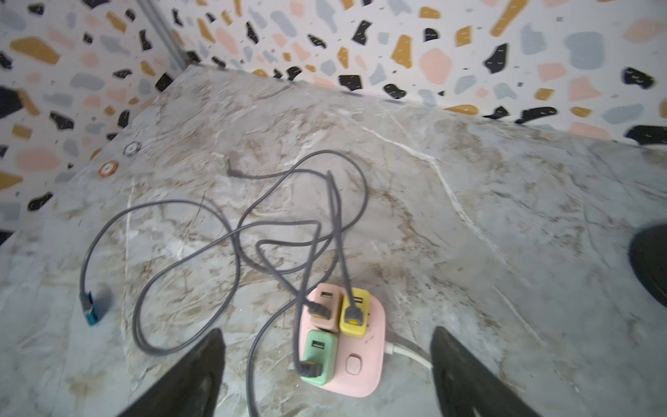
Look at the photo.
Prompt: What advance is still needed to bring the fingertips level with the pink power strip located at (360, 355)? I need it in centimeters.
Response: 9.6cm.

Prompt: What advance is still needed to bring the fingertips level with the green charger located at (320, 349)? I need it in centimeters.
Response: 7.6cm.

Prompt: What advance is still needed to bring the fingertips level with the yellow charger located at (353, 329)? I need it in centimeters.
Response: 8.7cm.

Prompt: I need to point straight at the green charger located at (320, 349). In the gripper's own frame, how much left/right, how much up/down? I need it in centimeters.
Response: 0.8cm left, 11.8cm down.

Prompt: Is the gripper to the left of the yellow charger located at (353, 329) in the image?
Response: Yes.

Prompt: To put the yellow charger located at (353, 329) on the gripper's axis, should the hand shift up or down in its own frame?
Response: Down.

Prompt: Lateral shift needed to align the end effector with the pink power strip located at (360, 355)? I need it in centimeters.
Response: 3.2cm right.

